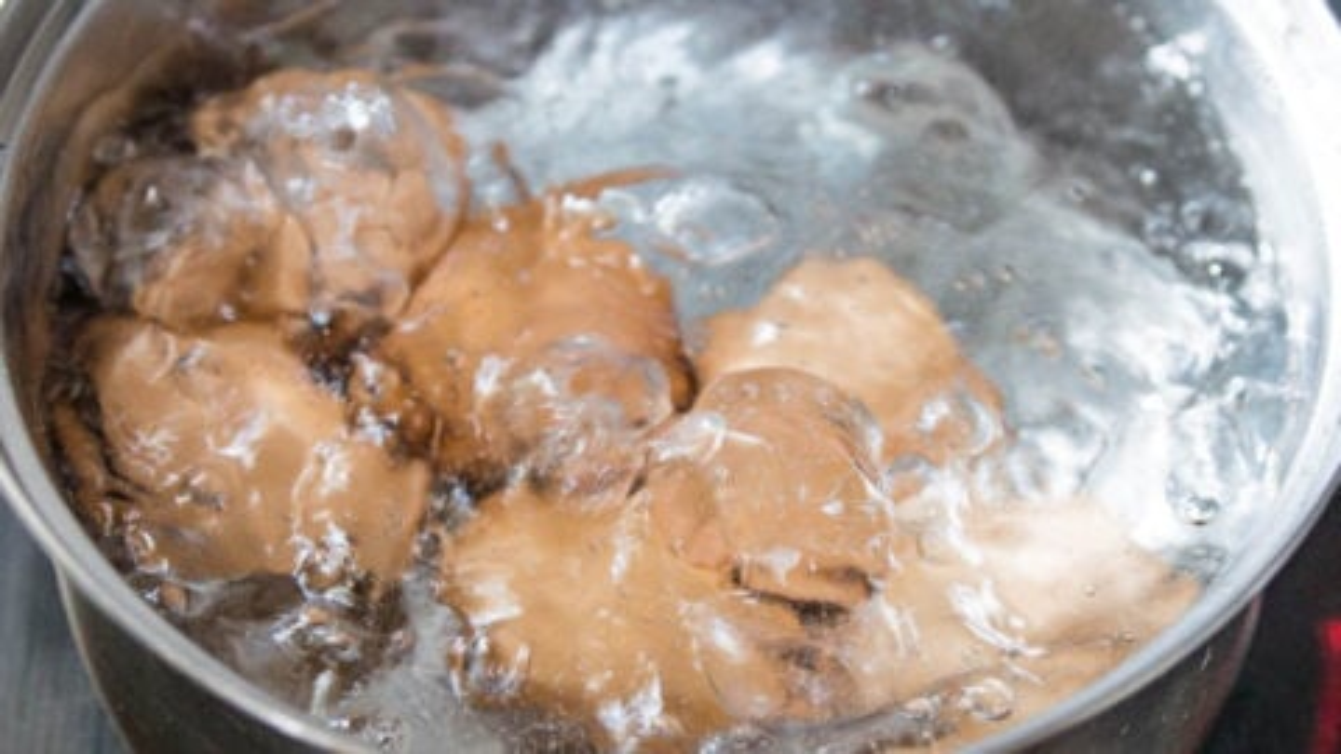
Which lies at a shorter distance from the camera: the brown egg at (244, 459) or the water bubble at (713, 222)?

The brown egg, it seems.

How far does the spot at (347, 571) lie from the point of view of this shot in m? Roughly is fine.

I'd say 0.38 m.

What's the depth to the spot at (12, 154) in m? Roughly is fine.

Approximately 0.36 m.

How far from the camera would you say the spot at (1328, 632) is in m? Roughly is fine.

0.39 m.

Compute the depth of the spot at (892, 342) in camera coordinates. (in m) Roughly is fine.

0.42 m or so.

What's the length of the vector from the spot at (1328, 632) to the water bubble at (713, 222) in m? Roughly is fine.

Straight line: 0.12 m.

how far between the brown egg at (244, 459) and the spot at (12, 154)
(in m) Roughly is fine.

Somewhere around 0.05 m.

